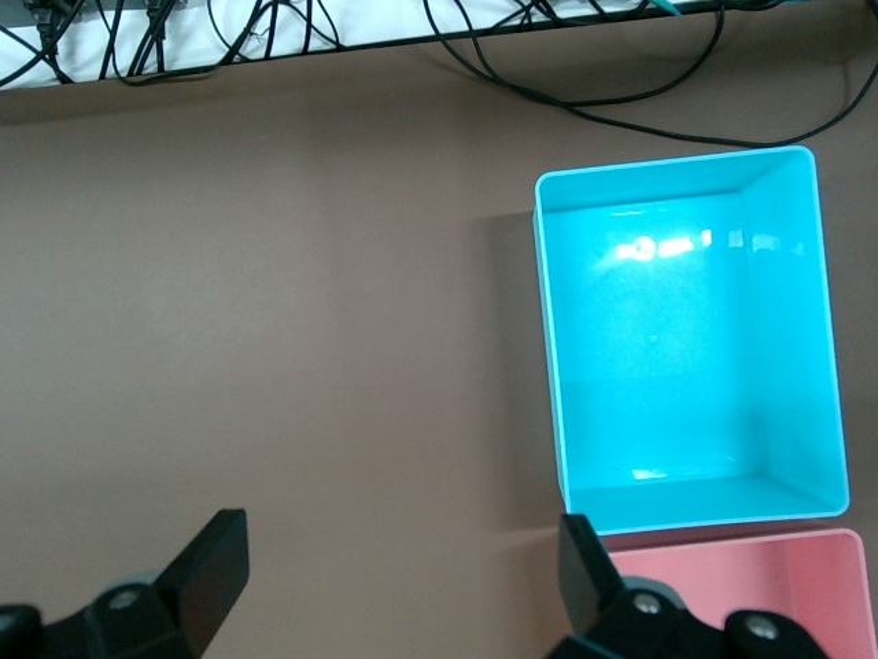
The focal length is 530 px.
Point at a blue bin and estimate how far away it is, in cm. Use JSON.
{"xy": [693, 380], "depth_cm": 55.6}
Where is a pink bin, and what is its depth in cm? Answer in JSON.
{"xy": [805, 577], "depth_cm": 52.0}
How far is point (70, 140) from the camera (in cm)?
59.5
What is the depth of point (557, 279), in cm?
56.4
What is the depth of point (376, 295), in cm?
57.5
